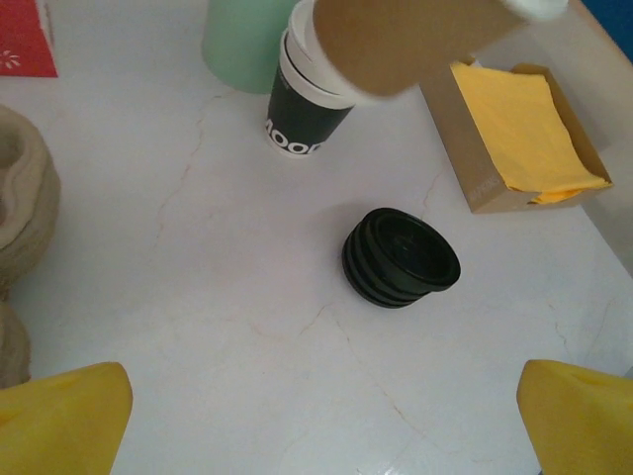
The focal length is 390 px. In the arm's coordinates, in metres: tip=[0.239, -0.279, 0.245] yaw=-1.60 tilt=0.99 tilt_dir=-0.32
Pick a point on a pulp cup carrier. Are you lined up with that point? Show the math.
Pulp cup carrier: pixel (25, 198)
Where the gripper would land if lowered vertically: (203, 420)
Offset right in the image ≈ -0.123 m
Offset up in the image ≈ 0.109 m
Image right, in the arm's axes = (cos(yaw), sin(yaw)) = (cos(-1.60), sin(-1.60)) = (-0.029, -1.000)
Image up, in the arm's axes = (-sin(yaw), cos(yaw)) = (1.000, -0.029)
Move = offset right * image right + offset up * image up = -0.123 * (-0.029, -1.000) + 0.109 * (1.000, -0.029) = (0.113, 0.120) m
Goal = tip + move = (0.239, -0.279) + (0.113, 0.120) = (0.352, -0.159) m
Length of the move = sqrt(0.113^2 + 0.120^2) = 0.165 m
Lined up (within 0.02 m)? 0.165 >= 0.02, so no
